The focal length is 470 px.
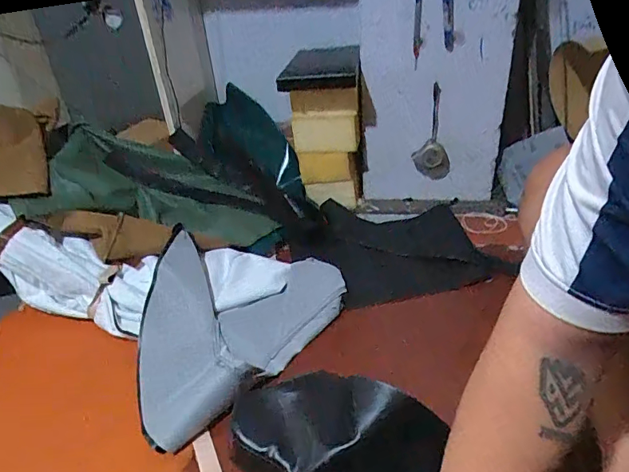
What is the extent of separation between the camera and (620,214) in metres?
0.28

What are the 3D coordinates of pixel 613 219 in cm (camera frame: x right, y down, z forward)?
(17.9, -1.0, 28.0)

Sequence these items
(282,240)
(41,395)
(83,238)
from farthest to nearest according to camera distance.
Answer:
1. (282,240)
2. (83,238)
3. (41,395)

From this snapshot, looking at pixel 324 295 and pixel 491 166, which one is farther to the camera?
pixel 491 166

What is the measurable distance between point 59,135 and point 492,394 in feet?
3.53

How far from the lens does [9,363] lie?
76.2 cm

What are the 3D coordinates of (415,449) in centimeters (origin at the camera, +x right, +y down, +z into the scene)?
(11.1, 23.4, 51.2)

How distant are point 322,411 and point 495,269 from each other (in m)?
0.54

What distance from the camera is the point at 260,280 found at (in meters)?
0.91

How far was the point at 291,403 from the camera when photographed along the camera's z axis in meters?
0.55

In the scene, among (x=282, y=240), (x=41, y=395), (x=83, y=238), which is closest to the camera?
(x=41, y=395)

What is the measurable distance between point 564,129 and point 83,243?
1.05m

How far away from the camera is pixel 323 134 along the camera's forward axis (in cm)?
110.1

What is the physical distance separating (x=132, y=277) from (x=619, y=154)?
0.84m

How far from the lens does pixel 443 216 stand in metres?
1.08

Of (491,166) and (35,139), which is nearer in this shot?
(35,139)

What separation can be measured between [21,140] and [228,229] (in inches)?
17.77

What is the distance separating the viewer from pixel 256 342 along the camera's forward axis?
0.80 meters

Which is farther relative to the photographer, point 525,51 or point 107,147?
point 107,147

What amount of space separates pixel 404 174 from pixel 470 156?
0.523 feet

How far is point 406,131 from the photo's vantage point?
43.15 inches

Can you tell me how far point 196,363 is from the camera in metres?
0.75

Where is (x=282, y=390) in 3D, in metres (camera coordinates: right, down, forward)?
(-0.039, 0.188, 0.568)
